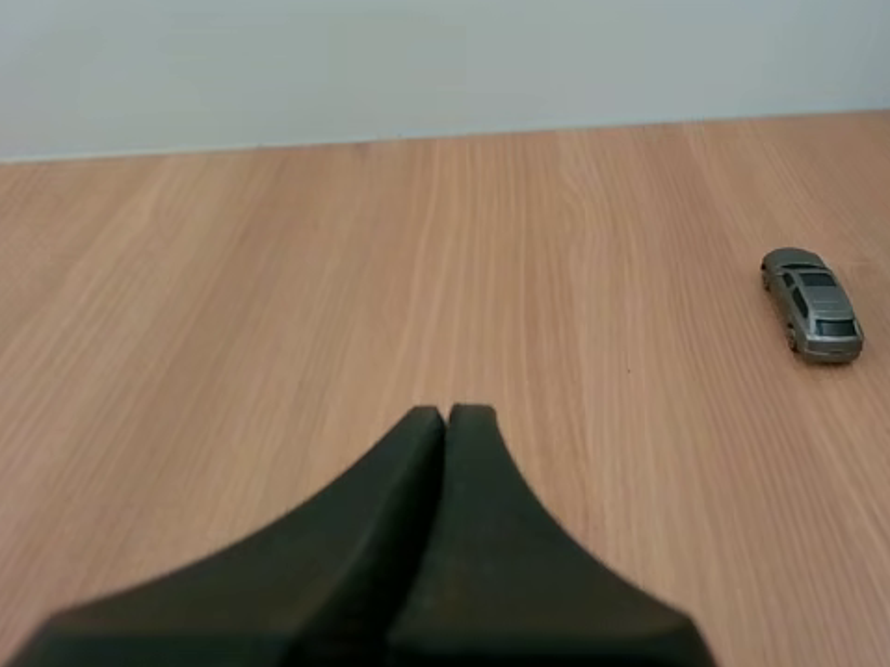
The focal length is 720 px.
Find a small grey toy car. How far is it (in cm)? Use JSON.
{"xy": [809, 305], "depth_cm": 30.0}
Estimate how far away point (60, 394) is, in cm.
30.6
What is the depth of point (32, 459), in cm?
27.8
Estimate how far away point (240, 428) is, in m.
0.287
